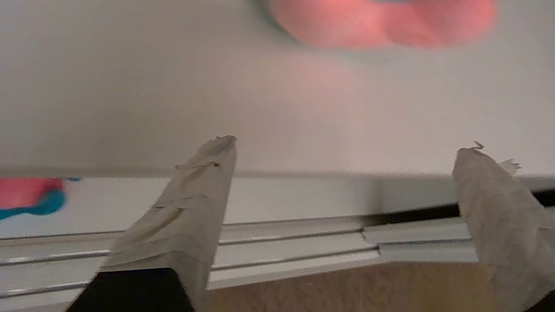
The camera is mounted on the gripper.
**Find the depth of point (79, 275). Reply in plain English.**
About 53.8cm.

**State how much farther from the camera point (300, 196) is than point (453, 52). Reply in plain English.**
Roughly 40.3cm farther from the camera.

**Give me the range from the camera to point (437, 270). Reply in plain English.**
About 95.5cm.

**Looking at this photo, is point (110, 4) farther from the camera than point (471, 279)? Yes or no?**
no

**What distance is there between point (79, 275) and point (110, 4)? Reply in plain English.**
Somewhere around 45.9cm.

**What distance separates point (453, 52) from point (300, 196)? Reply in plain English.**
approx 45.4cm

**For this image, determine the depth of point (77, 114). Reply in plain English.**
18.0cm, roughly.

